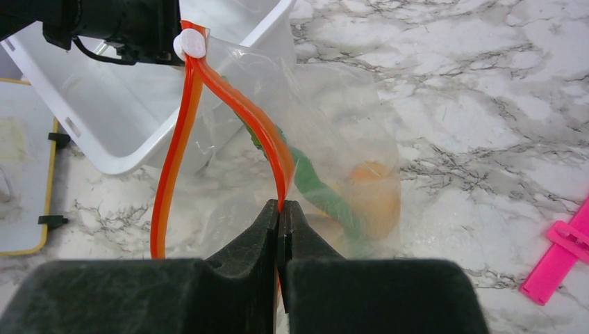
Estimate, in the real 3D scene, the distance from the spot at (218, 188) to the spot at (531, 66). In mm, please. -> 469
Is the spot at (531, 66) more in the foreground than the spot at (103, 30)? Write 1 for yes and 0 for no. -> 0
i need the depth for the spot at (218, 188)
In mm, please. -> 455
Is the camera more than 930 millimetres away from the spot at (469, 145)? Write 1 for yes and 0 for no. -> 0
